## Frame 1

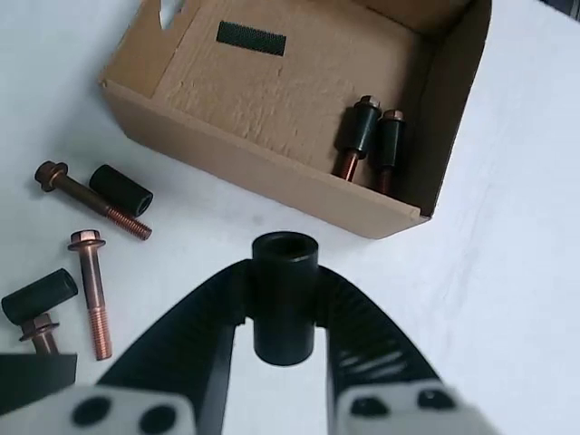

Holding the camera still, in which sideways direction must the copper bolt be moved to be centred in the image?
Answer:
right
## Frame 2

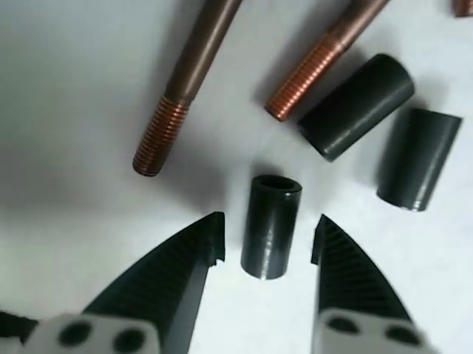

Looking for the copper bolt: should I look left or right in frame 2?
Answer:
right
